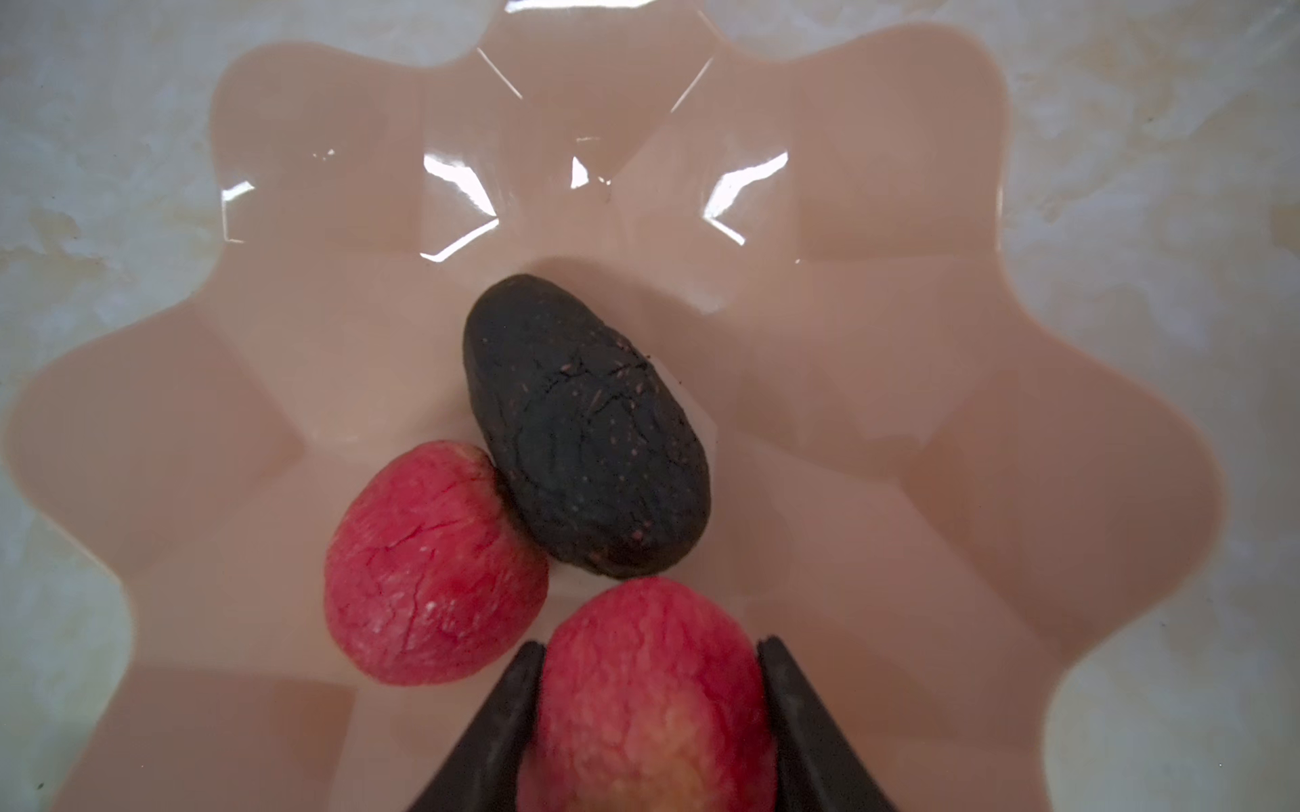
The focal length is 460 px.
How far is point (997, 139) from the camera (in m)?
0.103
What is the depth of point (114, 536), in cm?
11.2
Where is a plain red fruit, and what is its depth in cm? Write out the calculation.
Location: (435, 568)
Edge pixels: (371, 479), (481, 669)
Apparent span = √((481 − 371)² + (669 − 479)²) = 220 px
Physical span ≈ 5.1 cm
Distance from the camera = focal length × physical span ÷ apparent span = 460 × 5.1 ÷ 220 = 10.7 cm
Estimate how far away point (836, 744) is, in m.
0.066
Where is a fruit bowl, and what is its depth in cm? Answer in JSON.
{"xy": [963, 497], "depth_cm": 11.4}
